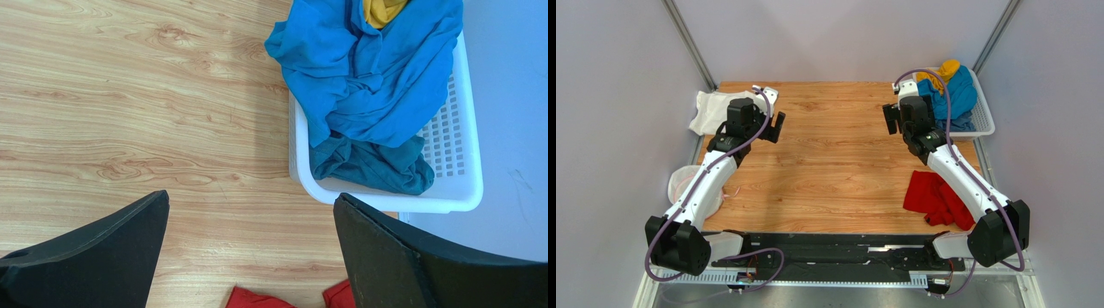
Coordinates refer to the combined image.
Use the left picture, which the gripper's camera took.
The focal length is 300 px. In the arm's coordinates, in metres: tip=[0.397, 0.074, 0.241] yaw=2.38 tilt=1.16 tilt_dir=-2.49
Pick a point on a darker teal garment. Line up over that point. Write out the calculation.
Darker teal garment: at (369, 166)
Spot straight below the gripper: (190, 224)
Error right in the image ~ 0.198 m
Error up in the image ~ 0.067 m
Image right, in the arm's axes = (cos(yaw), sin(yaw)) = (cos(2.38), sin(2.38)) = (-0.724, 0.690)
Image up, in the arm's axes = (-sin(yaw), cos(yaw)) = (-0.690, -0.724)
Move = error right * image right + error up * image up = 0.198 * (-0.724, 0.690) + 0.067 * (-0.690, -0.724) = (-0.190, 0.088) m
New position = tip + move = (0.397, 0.074) + (-0.190, 0.088) = (0.207, 0.162) m
Distance to move = sqrt((-0.190)**2 + 0.088**2) = 0.209 m
Lined up before the move (within 0.02 m)? 0.209 >= 0.02, so no
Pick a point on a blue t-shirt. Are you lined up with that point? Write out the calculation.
Blue t-shirt: at (369, 63)
Spot straight below the gripper: (190, 224)
Error right in the image ~ 0.150 m
Error up in the image ~ 0.154 m
Image right, in the arm's axes = (cos(yaw), sin(yaw)) = (cos(2.38), sin(2.38)) = (-0.724, 0.690)
Image up, in the arm's axes = (-sin(yaw), cos(yaw)) = (-0.690, -0.724)
Move = error right * image right + error up * image up = 0.150 * (-0.724, 0.690) + 0.154 * (-0.690, -0.724) = (-0.215, -0.008) m
New position = tip + move = (0.397, 0.074) + (-0.215, -0.008) = (0.182, 0.066) m
Distance to move = sqrt((-0.215)**2 + (-0.008)**2) = 0.215 m
Lined up (within 0.02 m)? 0.215 >= 0.02, so no
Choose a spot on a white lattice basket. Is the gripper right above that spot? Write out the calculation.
White lattice basket: at (459, 187)
Spot straight below the gripper: (190, 224)
Error right in the image ~ 0.330 m
Error up in the image ~ 0.047 m
Image right, in the arm's axes = (cos(yaw), sin(yaw)) = (cos(2.38), sin(2.38)) = (-0.724, 0.690)
Image up, in the arm's axes = (-sin(yaw), cos(yaw)) = (-0.690, -0.724)
Move = error right * image right + error up * image up = 0.330 * (-0.724, 0.690) + 0.047 * (-0.690, -0.724) = (-0.271, 0.194) m
New position = tip + move = (0.397, 0.074) + (-0.271, 0.194) = (0.126, 0.268) m
Distance to move = sqrt((-0.271)**2 + 0.194**2) = 0.333 m
Lined up (within 0.02 m)? 0.333 >= 0.02, so no
